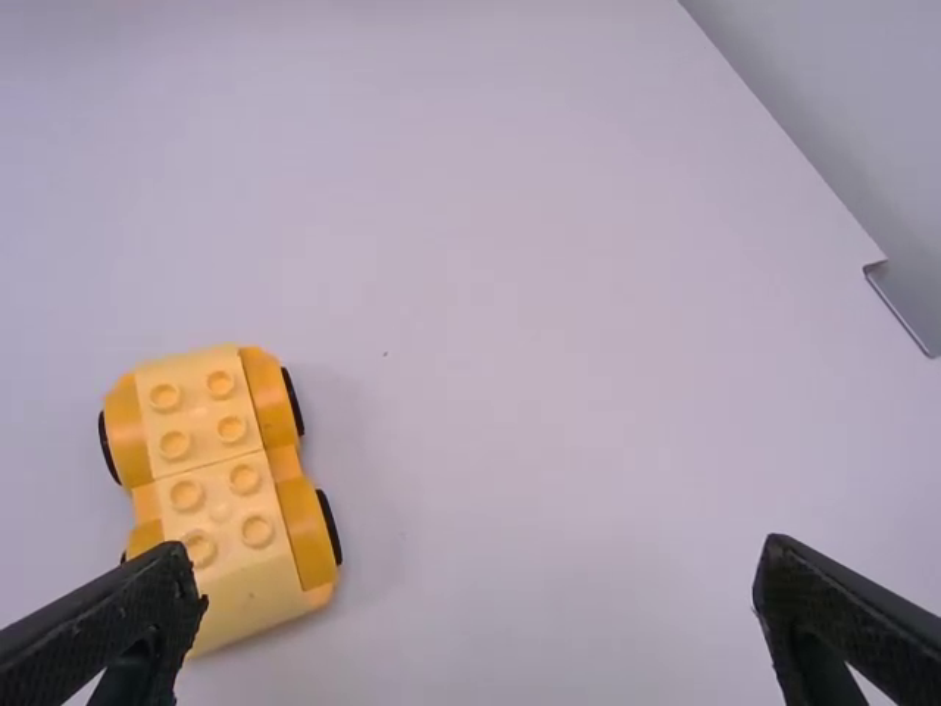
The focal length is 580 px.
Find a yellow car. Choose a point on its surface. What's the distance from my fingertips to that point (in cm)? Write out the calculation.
Where the fingertips would meet: at (476, 571), depth ≈ 9.5 cm
Yellow car: at (200, 430), depth ≈ 17.4 cm
Ahead = object depth - fingertip depth = 17.4 - 9.5 = 7.9 cm
Right of the fingertips ≈ -8.3 cm
Down from the fingertips ≈ -1.3 cm
Distance = √(ahead² + right² + down²) = √(7.9² + (-8.3)² + (-1.3)²) = 11.5 cm
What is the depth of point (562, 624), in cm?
20.9
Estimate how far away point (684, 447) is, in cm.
25.7
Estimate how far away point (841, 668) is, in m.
0.08
